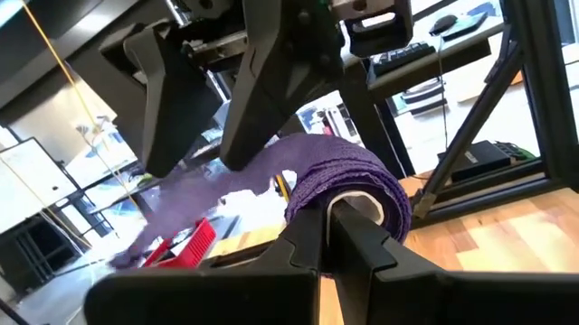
Work out how far the surface at 33,69 is from the camera's viewpoint. Reply in plain English.
Looking through the camera, the surface at 33,69 is about 3.13 m away.
What's the camera's distance to the bandage at 348,181? Reply in plain English.
In this image, the depth of the bandage at 348,181 is roughly 0.10 m.
Find the distance between the surface at 540,226 and the camera. Reply in plain English.
The camera depth at the surface at 540,226 is 0.40 m.
Distance of the surface at 71,80 from the lens? Reply in plain English.
Relative to the camera, the surface at 71,80 sits at a depth of 2.97 m.
Let me check the distance from the surface at 45,259 to the bandage at 348,181. Reply in plain English.
The estimated distance from the bandage at 348,181 to the surface at 45,259 is 4.72 m.
which of the surface at 45,259 and the surface at 216,232 does the camera see from farther away
Reply in plain English.
Checking the surface at 45,259 against the surface at 216,232, the farther from the camera turns out to be the surface at 45,259.
